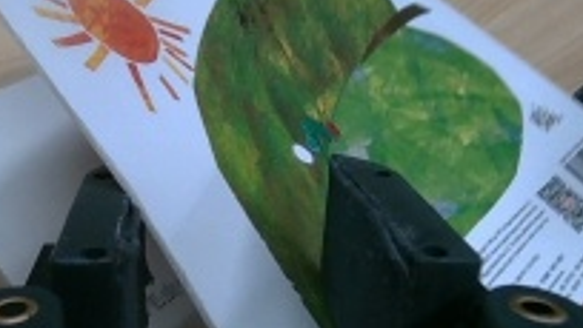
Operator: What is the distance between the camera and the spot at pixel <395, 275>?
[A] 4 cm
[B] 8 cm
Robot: [B] 8 cm
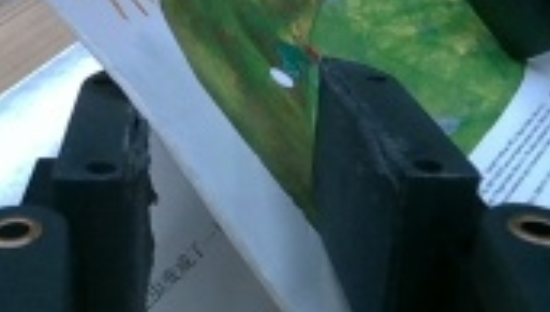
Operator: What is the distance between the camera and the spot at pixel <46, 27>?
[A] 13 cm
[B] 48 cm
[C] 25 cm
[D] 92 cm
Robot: [C] 25 cm
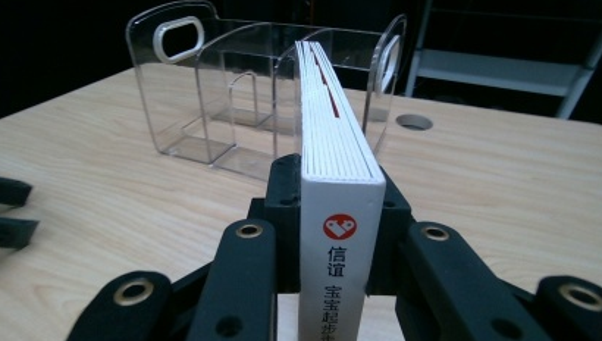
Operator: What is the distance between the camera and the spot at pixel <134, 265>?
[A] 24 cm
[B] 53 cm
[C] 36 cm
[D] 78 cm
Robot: [A] 24 cm
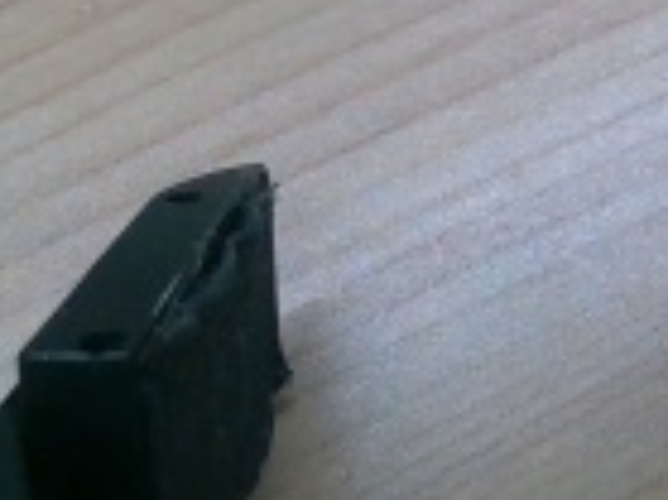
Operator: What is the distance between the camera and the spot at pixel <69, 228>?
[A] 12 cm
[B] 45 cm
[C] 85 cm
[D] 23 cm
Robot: [A] 12 cm
